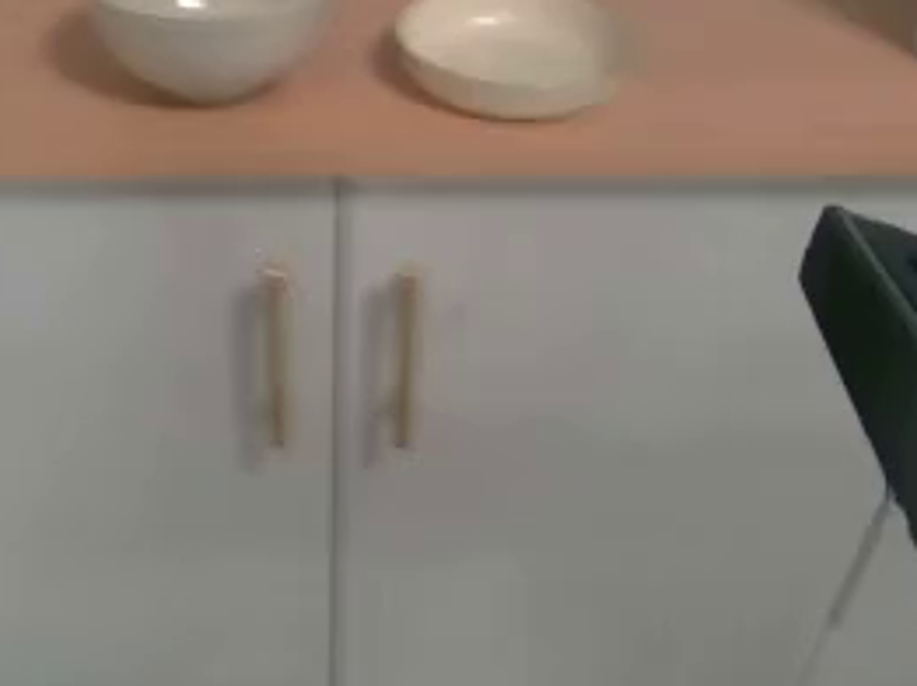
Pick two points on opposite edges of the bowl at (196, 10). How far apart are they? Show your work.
Actual size: about 12.0 cm
Edges: (92, 10), (327, 10)
Apparent size = 327 - 92 = 235 px
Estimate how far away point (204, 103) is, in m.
0.625
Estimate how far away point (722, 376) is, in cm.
72.3
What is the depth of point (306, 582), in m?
0.850
